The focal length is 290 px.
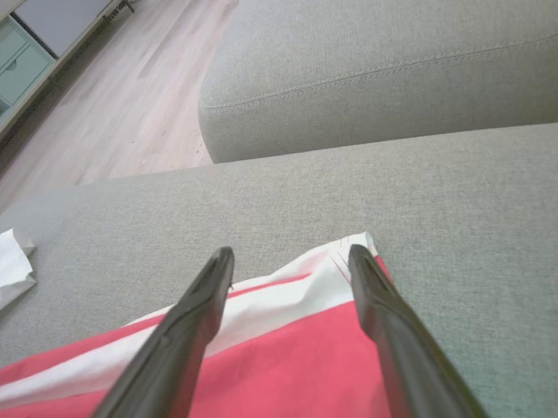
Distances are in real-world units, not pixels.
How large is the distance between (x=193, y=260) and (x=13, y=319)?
22.4 centimetres

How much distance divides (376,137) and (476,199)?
23.9 centimetres

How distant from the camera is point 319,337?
151 millimetres

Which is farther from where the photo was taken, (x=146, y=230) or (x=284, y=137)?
(x=284, y=137)

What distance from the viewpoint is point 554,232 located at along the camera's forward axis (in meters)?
0.151

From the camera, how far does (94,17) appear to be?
7.362 ft

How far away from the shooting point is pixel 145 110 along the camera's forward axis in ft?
4.523

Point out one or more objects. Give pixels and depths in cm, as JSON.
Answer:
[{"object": "shorts", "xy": [291, 371], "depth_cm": 14.5}]

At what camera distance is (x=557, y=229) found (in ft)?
0.498

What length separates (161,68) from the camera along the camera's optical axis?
1.583 m

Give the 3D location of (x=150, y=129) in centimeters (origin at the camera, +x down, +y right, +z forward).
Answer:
(-33.9, -54.9, 125.9)

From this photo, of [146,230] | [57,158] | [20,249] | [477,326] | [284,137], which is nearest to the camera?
[477,326]

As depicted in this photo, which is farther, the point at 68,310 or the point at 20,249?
the point at 20,249

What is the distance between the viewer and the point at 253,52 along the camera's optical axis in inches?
18.04

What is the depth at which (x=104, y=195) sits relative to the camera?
37.4 centimetres

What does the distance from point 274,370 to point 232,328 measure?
0.033 m

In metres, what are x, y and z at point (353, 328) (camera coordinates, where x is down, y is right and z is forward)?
(0.064, 0.040, 0.148)

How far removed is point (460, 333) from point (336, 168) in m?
0.157
